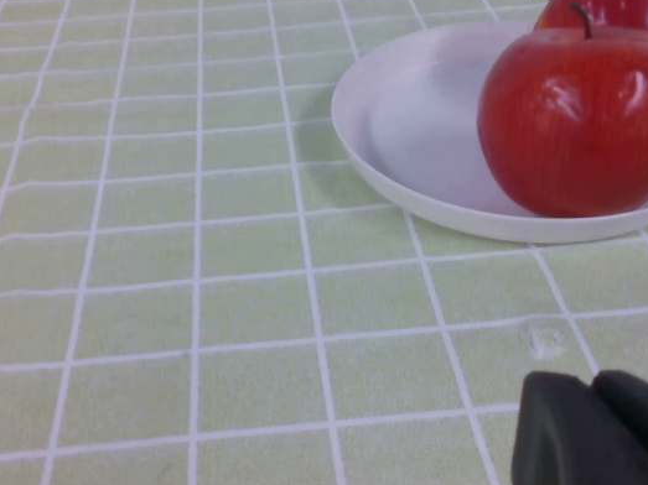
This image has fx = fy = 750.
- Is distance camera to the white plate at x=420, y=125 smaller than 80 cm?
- Yes.
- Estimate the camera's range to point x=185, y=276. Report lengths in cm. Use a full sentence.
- Measured from the camera, point x=185, y=276 is 31.8 cm away.
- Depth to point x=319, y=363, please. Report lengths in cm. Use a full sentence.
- Measured from the camera, point x=319, y=363 is 27.8 cm away.
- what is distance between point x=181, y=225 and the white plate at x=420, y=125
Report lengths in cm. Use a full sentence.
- The distance of point x=181, y=225 from the white plate at x=420, y=125 is about 13.9 cm.
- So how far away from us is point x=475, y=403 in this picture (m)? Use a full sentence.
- Relative to the camera, point x=475, y=403 sits at a depth of 0.262 m.
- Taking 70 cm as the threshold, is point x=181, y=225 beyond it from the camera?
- No.
